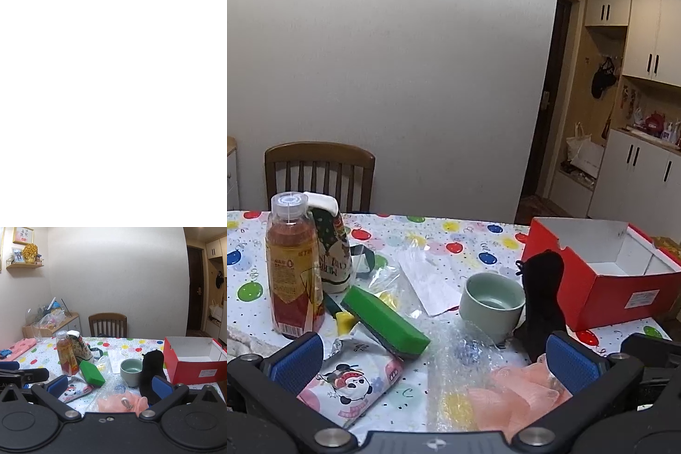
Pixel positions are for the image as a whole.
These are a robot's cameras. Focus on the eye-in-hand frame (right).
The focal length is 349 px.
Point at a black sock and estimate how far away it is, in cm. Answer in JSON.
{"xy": [542, 300], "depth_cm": 46.8}
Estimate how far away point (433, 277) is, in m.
0.582
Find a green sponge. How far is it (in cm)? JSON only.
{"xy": [385, 321], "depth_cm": 38.8}
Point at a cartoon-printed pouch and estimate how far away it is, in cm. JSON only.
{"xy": [350, 376], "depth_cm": 34.2}
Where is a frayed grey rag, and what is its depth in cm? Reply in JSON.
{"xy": [237, 341], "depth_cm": 34.3}
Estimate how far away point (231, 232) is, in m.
0.617
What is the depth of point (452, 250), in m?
0.679
